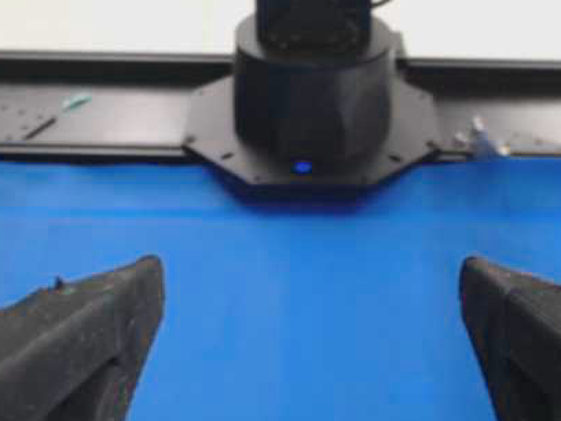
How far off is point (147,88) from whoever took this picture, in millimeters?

Relative to the camera, point (147,88) sits at a depth of 805 millimeters.

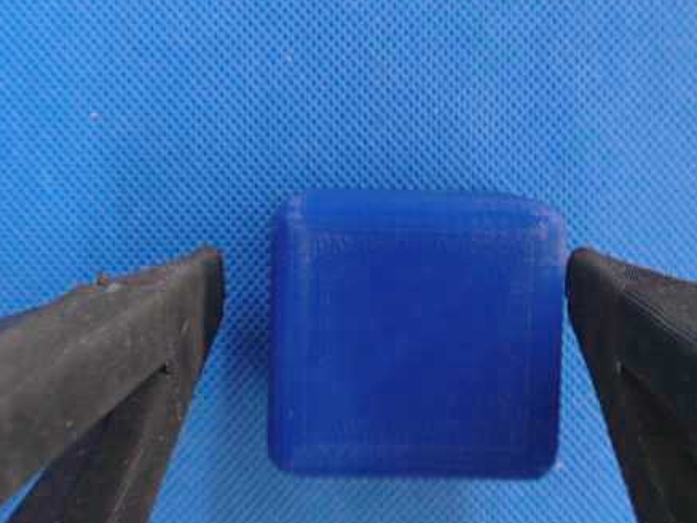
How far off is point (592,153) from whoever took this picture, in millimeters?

Relative to the camera, point (592,153) sits at a depth of 170 millimeters.

